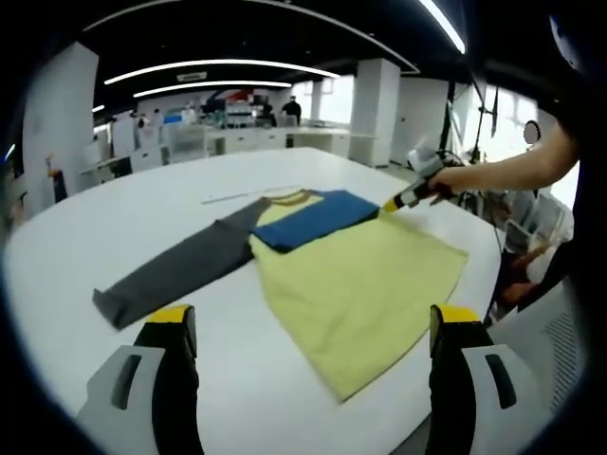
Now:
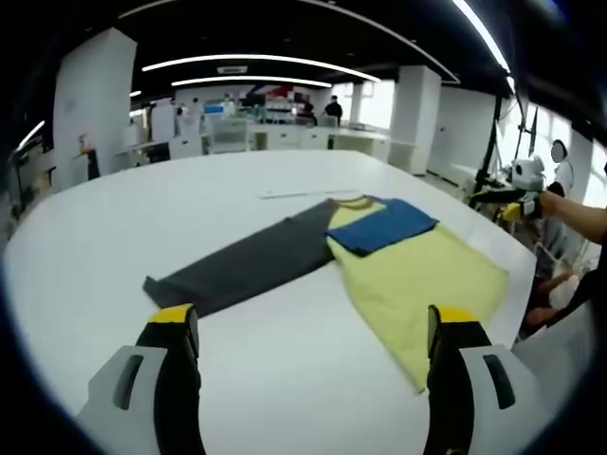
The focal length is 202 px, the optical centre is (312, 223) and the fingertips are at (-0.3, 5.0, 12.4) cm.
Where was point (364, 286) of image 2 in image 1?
[282, 284]
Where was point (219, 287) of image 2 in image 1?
[149, 294]
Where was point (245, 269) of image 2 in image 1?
[171, 274]
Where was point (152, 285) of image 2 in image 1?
[99, 297]
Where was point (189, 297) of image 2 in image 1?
[125, 305]
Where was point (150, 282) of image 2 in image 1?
[97, 294]
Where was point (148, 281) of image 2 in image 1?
[95, 293]
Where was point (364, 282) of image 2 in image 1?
[282, 280]
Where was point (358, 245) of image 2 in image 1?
[282, 241]
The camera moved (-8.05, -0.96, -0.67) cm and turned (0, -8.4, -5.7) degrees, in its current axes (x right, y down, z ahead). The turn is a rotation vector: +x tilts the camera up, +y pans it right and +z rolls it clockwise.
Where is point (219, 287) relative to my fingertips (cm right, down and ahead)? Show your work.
Same point in image 1: (149, 294)
Lens distortion: too large to triangulate
Estimated depth: about 23.4 cm
Right of the camera: about -12.1 cm
Down from the camera: about 8.4 cm
From the fingertips = (right, down, depth) - fingertips = (-12.1, 8.4, 23.4) - (-0.3, 5.0, 12.4) = (-11.8, 3.4, 11.0) cm
Between the fingers? no
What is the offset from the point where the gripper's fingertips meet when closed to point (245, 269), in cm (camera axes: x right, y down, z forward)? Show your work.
Same point in image 1: (171, 274)
Lens distortion: too large to triangulate
Estimated depth: about 27.0 cm
Right of the camera: about -9.5 cm
Down from the camera: about 6.6 cm
From the fingertips = (right, down, depth) - fingertips = (-9.5, 6.6, 27.0) - (-0.3, 5.0, 12.4) = (-9.2, 1.6, 14.6) cm
Between the fingers? no
